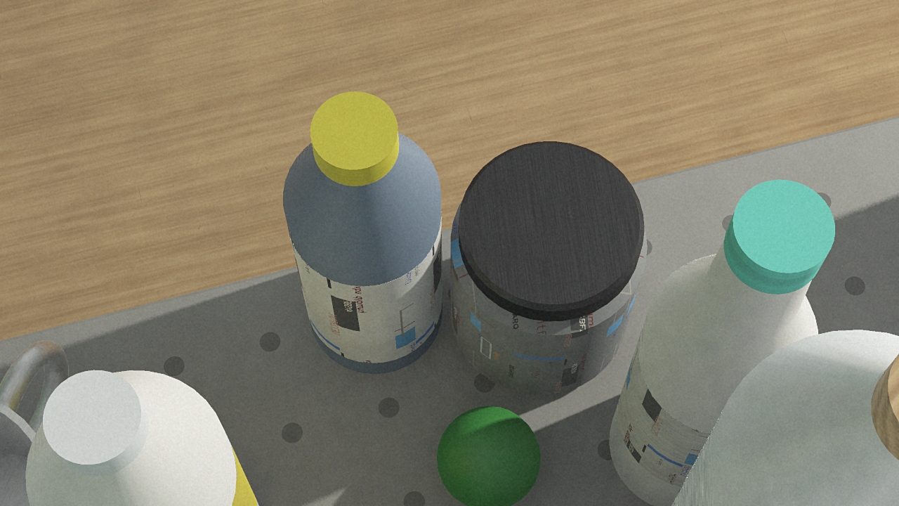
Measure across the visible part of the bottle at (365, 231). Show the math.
True size ≈ 5.8 cm
Edge pixels: (289, 233), (441, 231)
Size in pixels = √((441 − 289)² + (233 − 231)²) = 152 px
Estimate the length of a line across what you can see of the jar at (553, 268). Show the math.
True size ≈ 7.5 cm
Edge pixels: (450, 268), (643, 268)
Size in pixels = 643 − 450 = 193 px
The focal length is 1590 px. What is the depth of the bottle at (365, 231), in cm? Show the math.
Distance = focal length × true size ÷ size in pixels = 1590 × 5.8 ÷ 152 = 60.7 cm
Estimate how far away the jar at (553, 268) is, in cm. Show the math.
Distance = focal length × true size ÷ size in pixels = 1590 × 7.5 ÷ 193 = 61.8 cm
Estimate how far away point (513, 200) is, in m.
0.613
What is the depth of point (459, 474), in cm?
63.9
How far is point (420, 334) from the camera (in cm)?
66.9
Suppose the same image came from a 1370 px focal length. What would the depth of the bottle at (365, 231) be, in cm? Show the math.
Distance = focal length × true size ÷ size in pixels = 1370 × 5.8 ÷ 152 = 52.3 cm
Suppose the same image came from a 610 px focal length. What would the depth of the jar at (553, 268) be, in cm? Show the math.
Distance = focal length × true size ÷ size in pixels = 610 × 7.5 ÷ 193 = 23.7 cm
